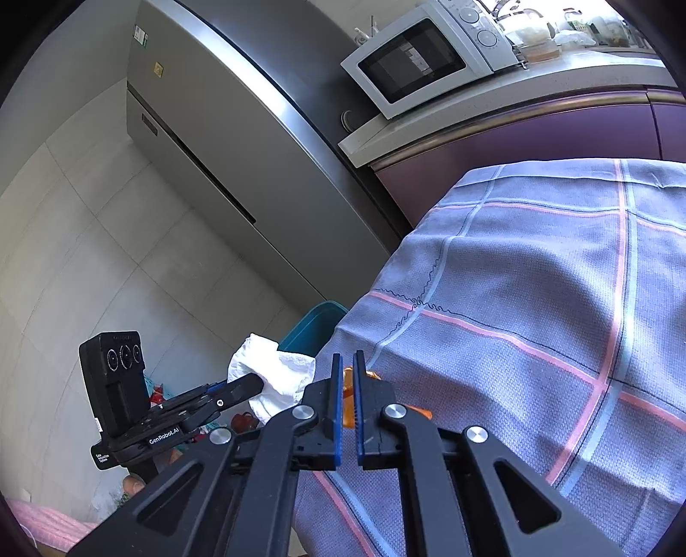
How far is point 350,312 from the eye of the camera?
0.28 metres

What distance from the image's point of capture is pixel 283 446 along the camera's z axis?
0.06m

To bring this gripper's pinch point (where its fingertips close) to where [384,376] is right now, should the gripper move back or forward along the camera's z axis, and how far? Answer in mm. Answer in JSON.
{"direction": "forward", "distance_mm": 65}

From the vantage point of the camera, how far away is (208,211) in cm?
112.2

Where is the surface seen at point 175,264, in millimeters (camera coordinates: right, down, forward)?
(-892, -171, 1172)

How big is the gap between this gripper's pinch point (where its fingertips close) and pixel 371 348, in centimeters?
9.8

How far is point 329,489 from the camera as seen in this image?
0.16 meters

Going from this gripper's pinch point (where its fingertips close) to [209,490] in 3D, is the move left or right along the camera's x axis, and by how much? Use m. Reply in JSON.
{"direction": "left", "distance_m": 0.035}

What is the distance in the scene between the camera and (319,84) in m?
0.59

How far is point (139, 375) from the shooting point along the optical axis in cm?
19.4

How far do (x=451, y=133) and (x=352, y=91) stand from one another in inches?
17.74

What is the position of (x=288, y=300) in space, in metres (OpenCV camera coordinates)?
(-0.332, 0.021, 1.539)

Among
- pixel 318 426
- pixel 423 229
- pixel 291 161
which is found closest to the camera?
pixel 318 426

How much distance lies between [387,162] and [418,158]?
0.286ft

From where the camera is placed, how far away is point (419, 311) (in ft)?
0.74

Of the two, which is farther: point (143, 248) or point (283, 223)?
point (143, 248)

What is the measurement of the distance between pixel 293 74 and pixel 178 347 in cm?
132.3

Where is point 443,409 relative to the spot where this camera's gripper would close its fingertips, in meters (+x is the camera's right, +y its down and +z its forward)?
(0.060, 0.034, 0.016)

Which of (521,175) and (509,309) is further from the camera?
(521,175)

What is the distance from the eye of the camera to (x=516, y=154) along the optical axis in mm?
393

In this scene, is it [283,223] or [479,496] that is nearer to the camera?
[479,496]

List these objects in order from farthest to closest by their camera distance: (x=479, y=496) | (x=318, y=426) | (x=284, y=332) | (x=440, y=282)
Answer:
(x=284, y=332) > (x=440, y=282) > (x=318, y=426) > (x=479, y=496)

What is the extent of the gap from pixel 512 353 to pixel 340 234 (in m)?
0.69

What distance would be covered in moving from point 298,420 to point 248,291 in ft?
4.78

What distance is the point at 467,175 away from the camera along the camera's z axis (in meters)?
0.33

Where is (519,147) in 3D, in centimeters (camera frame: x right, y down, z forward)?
(34.7, -29.7, 37.6)

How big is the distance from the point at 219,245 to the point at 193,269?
201 millimetres
